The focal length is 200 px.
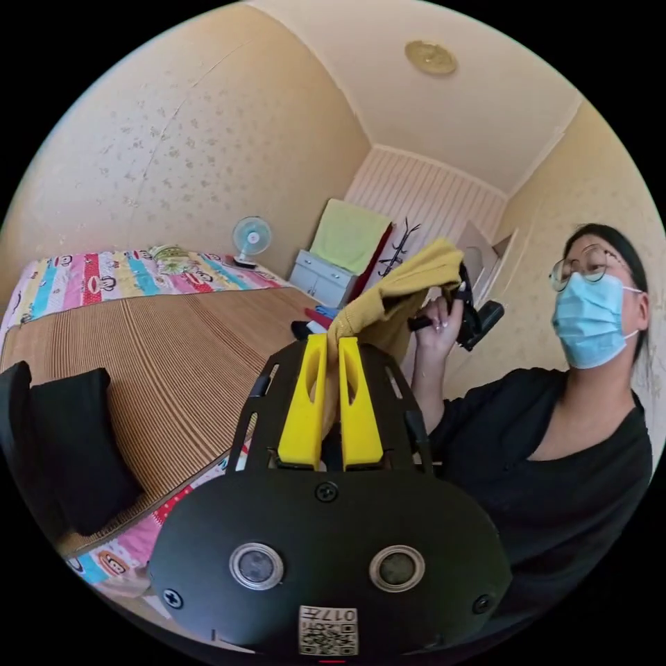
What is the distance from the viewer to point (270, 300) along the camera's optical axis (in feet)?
4.354

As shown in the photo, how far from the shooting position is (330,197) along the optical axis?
2.496 m

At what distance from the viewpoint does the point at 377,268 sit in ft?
8.962

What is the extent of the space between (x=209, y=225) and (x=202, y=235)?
12.4 cm

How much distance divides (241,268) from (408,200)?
96.92 inches

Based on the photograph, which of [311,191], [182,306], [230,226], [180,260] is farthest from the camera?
[311,191]

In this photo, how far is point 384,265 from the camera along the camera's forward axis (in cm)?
262.7

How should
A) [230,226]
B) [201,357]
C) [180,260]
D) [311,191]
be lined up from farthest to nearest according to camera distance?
1. [311,191]
2. [230,226]
3. [180,260]
4. [201,357]

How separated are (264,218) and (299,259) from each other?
87.0 cm

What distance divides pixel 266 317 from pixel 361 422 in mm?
1123

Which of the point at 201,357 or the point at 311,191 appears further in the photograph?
the point at 311,191

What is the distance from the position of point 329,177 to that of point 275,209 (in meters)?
1.026

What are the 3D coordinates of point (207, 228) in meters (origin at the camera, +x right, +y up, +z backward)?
(-1.220, 1.054, -1.444)

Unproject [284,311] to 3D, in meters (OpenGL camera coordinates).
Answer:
(-0.341, 0.188, -1.270)

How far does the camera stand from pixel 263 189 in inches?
64.72

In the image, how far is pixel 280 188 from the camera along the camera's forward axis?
1.793 metres

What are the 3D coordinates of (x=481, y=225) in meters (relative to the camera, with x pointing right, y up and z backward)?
(2.028, 1.592, -1.986)

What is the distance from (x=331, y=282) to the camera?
8.579ft

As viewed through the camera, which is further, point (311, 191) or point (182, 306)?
point (311, 191)

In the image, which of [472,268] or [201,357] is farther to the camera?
[472,268]

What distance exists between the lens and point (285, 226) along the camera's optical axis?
2233mm

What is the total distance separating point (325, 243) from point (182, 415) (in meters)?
2.810

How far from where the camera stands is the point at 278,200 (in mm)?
1888
